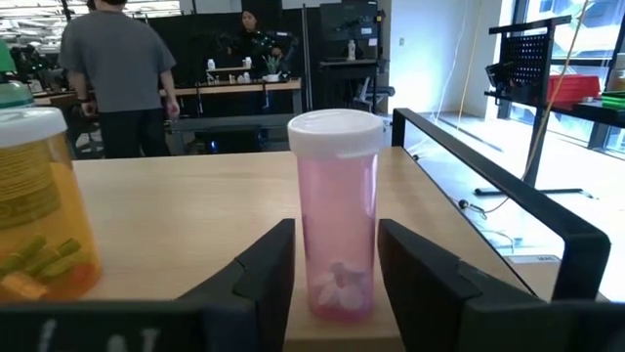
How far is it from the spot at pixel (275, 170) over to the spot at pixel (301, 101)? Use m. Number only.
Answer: 2.763
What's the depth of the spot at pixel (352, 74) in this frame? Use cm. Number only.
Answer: 297.5
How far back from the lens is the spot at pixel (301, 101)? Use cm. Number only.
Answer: 291.7
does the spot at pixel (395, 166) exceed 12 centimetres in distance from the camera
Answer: yep
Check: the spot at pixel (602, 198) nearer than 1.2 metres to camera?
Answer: nope
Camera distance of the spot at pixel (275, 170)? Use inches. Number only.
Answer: 9.4
